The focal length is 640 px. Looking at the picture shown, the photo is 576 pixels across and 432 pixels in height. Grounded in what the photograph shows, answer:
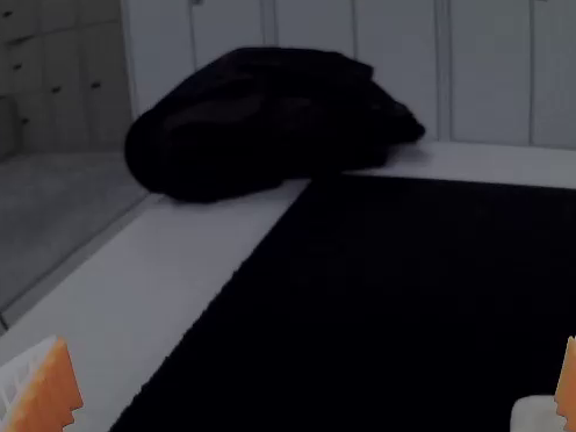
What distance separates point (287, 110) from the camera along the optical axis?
0.88m

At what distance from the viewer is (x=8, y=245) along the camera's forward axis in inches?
108.08

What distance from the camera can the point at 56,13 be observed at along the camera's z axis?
3.73m

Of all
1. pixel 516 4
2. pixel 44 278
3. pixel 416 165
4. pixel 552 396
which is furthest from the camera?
pixel 516 4

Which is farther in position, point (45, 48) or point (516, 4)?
point (45, 48)

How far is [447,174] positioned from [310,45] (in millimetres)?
2616

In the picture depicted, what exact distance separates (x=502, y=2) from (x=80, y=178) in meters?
2.57

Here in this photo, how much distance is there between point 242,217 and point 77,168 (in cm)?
326.7

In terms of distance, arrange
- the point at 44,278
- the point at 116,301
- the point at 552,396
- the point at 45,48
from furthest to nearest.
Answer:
the point at 45,48, the point at 44,278, the point at 116,301, the point at 552,396

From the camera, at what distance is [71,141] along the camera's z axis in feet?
13.36

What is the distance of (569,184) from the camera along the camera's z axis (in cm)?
87.7

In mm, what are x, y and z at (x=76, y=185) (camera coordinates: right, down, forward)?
(-1224, -188, 3494)

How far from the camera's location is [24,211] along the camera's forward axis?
3.13m

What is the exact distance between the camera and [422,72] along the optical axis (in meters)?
3.31

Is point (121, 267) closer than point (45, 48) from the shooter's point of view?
Yes

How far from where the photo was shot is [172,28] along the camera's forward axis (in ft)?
11.74

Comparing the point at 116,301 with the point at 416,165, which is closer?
the point at 116,301

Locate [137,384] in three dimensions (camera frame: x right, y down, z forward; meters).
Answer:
(-0.122, 0.134, 0.487)

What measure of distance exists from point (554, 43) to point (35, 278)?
2.76m

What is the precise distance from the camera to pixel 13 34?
3.86 meters

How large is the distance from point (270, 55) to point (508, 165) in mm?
428

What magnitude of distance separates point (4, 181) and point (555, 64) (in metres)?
3.37

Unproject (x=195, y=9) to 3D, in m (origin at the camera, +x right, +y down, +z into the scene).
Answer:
(-0.546, -1.200, 3.494)
